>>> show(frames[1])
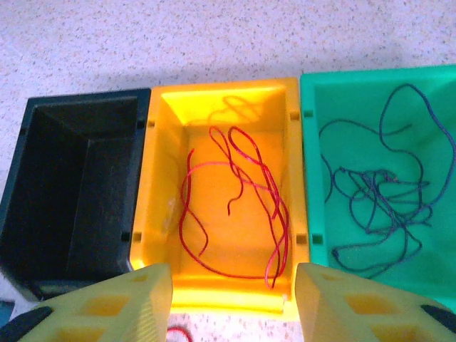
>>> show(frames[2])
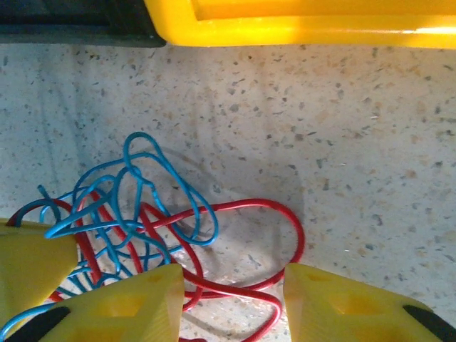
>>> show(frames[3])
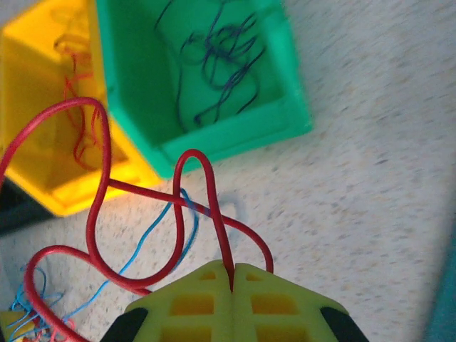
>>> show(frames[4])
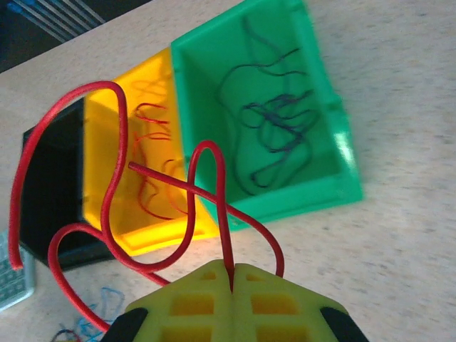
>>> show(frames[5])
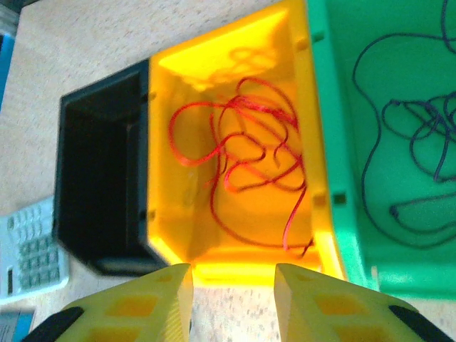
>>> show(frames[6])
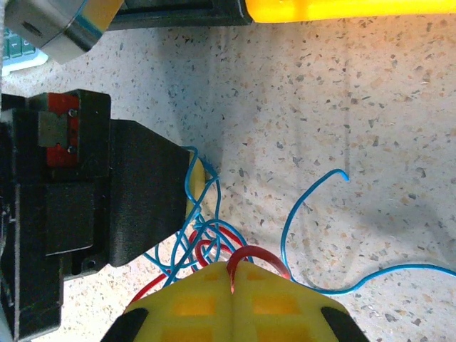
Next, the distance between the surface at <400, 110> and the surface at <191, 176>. 9.8 centimeters
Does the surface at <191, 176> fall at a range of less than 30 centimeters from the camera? yep
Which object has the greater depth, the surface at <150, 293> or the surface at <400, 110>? the surface at <150, 293>
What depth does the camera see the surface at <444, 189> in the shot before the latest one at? 17.5 centimeters
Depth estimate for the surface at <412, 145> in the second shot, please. 9.6 centimeters
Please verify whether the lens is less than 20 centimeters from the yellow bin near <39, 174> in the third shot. nope
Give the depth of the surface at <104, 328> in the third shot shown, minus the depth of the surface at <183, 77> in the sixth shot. 8.3 centimeters
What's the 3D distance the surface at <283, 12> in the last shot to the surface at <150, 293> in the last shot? 18.5 centimeters
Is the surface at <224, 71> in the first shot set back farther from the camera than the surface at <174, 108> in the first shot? yep
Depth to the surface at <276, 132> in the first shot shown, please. 27.9 centimeters
